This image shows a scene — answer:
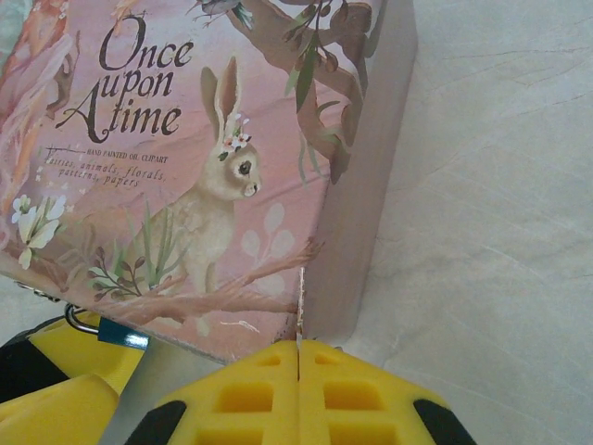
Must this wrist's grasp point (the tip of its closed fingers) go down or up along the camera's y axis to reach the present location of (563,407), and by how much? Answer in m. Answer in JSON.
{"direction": "down", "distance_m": 0.034}

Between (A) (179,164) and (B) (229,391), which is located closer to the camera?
(B) (229,391)

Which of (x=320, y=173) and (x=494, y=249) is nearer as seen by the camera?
(x=320, y=173)

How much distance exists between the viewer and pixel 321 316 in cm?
11.6

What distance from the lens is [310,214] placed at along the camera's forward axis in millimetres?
100

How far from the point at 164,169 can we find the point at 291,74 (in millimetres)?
54

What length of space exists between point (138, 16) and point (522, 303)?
0.671ft

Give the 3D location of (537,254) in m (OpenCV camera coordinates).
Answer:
(0.103, 0.013, 0.151)

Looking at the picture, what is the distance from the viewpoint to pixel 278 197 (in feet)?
0.346

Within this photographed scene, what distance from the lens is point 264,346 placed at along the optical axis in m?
0.098

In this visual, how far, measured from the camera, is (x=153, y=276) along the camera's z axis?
119mm

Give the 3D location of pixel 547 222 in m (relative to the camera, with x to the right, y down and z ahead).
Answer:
(0.108, 0.000, 0.153)

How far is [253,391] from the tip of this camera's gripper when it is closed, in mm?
22

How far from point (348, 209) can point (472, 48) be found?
12.5 centimetres

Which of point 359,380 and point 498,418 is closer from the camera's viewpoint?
point 359,380

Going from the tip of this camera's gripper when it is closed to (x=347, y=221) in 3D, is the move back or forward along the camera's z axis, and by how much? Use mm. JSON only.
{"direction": "forward", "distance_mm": 33}

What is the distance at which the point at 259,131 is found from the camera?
114 mm

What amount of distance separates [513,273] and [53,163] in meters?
0.203

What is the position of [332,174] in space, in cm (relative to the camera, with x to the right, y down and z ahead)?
(1.1, -1.4, 10.2)

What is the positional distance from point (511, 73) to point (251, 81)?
0.132 meters

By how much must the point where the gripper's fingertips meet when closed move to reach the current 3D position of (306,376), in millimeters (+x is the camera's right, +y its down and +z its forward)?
(1, -5, -20)

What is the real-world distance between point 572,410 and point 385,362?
69 mm

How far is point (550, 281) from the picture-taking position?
14.7 cm

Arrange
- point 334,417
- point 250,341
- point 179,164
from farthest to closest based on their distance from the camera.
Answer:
point 179,164, point 250,341, point 334,417

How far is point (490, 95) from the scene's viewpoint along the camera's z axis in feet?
0.571

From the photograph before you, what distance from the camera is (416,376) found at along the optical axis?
15.8 cm

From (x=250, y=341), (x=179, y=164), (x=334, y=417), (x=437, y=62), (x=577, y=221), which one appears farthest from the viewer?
(x=437, y=62)
